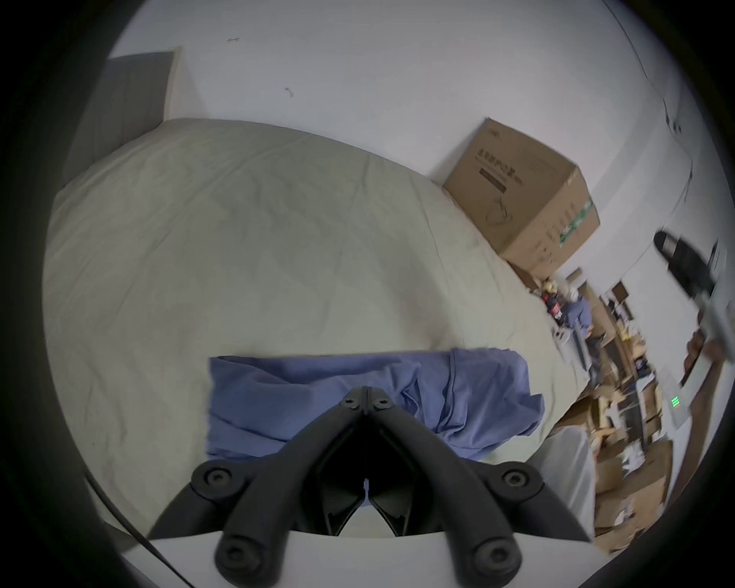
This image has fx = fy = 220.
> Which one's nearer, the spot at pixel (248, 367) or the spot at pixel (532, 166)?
the spot at pixel (248, 367)
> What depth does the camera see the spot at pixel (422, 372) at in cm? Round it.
~24 cm
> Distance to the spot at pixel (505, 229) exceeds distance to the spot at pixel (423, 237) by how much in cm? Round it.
~23 cm
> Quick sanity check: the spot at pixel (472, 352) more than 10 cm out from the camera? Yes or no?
yes
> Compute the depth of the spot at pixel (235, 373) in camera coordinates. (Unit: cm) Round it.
~15 cm
